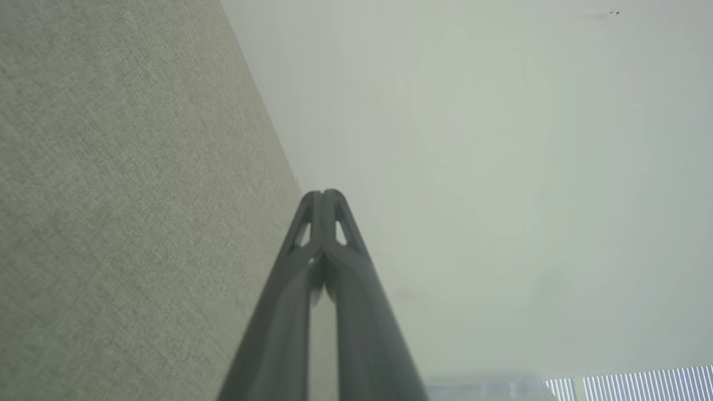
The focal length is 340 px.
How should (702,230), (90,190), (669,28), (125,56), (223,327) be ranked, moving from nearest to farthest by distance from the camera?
1. (90,190)
2. (125,56)
3. (223,327)
4. (669,28)
5. (702,230)

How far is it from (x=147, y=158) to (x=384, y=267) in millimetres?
736

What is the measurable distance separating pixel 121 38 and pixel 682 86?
839mm

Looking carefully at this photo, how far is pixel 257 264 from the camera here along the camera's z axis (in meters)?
0.31

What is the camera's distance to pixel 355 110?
0.62 meters

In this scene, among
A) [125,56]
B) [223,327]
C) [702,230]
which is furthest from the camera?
[702,230]

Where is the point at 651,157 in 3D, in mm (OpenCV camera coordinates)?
(592, -86, 687)

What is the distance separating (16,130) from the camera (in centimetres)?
12.5

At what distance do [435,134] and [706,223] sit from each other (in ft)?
2.10

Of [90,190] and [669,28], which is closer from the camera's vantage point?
[90,190]

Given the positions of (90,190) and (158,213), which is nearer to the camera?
(90,190)

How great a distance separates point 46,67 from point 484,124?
63.6 centimetres

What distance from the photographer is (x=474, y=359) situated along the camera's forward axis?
3.770 ft

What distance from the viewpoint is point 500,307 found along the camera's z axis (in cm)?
98.0

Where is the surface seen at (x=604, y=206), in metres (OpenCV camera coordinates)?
(0.544, 0.013, 0.764)

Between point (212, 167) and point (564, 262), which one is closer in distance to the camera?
point (212, 167)

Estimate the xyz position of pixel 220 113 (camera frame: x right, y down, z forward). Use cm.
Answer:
(-11.9, -7.6, 28.6)

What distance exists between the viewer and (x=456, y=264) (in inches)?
34.49

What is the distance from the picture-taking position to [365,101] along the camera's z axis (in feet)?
2.00

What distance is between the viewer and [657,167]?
0.70m

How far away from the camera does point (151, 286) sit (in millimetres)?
186

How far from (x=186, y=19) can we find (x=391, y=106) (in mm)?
412

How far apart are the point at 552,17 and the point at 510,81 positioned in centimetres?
11.3
